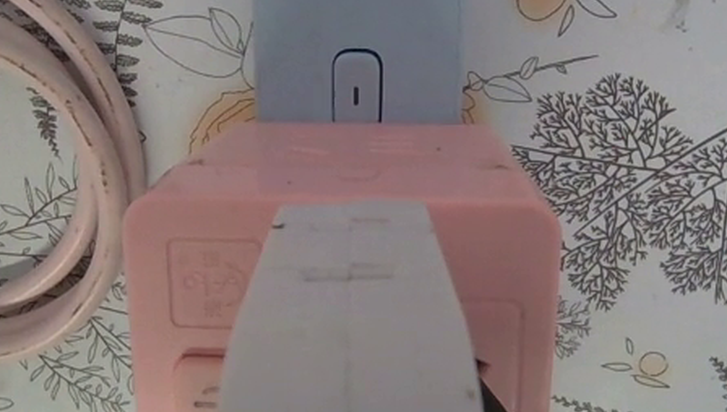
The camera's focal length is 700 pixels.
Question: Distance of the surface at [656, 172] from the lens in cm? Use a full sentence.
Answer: From the viewpoint of this photo, the surface at [656, 172] is 17.5 centimeters away.

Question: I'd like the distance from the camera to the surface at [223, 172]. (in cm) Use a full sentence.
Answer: The surface at [223, 172] is at a depth of 10.4 centimeters.

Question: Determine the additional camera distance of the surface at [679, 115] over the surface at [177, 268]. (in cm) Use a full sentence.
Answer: In this image, the surface at [679, 115] is behind the surface at [177, 268] by roughly 7.7 centimeters.

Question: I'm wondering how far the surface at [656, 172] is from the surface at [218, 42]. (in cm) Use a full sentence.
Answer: The direct distance between the surface at [218, 42] and the surface at [656, 172] works out to 11.4 centimeters.

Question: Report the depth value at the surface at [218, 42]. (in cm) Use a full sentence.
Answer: The camera sees the surface at [218, 42] at a depth of 17.0 centimeters.

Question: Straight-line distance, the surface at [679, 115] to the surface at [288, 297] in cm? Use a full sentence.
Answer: A string stretched from the surface at [679, 115] to the surface at [288, 297] would measure 13.6 centimeters.

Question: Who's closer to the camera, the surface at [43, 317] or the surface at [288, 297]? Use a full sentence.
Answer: Comparing how far the surface at [43, 317] and the surface at [288, 297] are from the camera, the nearer is the surface at [288, 297].

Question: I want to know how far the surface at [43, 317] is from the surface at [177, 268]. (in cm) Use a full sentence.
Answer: The distance from the surface at [43, 317] to the surface at [177, 268] is 10.8 centimeters.

